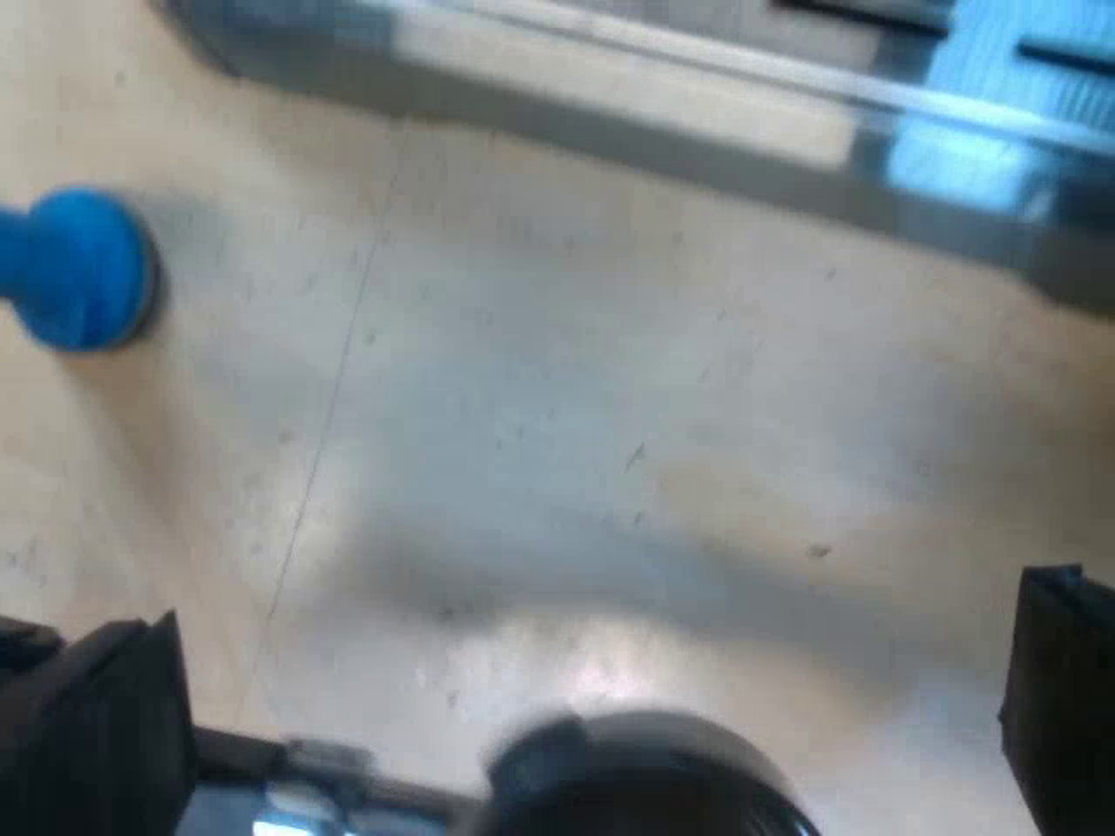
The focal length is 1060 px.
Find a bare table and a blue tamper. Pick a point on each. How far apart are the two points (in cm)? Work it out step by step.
Bare table: pixel (575, 436), depth ≈ 28.7 cm
Blue tamper: pixel (68, 272), depth ≈ 31.2 cm
Offset in the image plane ≈ 15.5 cm
Depth offset = 31.2 - 28.7 = 2.5 cm
Straight-line distance = √(offset in the image plane² + depth offset²) = √(15.5² + 2.5²) = 15.7 cm
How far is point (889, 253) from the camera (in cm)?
26.0
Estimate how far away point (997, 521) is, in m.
0.253
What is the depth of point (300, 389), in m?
0.315
